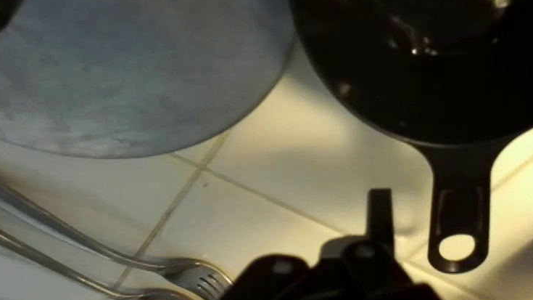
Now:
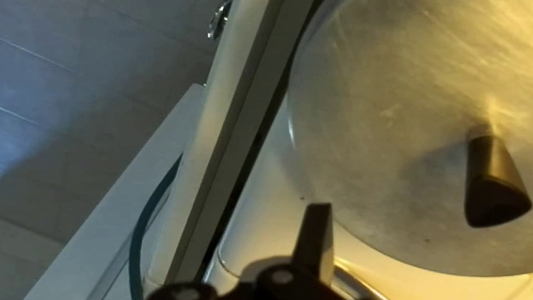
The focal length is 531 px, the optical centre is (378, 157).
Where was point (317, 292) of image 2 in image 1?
on the gripper
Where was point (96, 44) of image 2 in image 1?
out of view
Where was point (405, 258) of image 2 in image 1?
out of view
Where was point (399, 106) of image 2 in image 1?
out of view
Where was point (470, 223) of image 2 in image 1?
out of view
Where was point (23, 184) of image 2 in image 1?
out of view
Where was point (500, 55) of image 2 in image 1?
out of view
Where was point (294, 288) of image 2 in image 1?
on the gripper
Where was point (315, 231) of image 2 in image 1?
on the gripper
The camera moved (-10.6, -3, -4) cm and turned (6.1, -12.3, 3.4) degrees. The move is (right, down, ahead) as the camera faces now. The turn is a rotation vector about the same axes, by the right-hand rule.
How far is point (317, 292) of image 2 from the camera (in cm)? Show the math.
In image 1: it moves with the camera, so can't triangulate
Depth by eye ≈ 11.0 cm
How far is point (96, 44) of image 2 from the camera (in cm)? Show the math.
In image 1: out of view, so can't triangulate
Depth by eye ≈ 133.4 cm
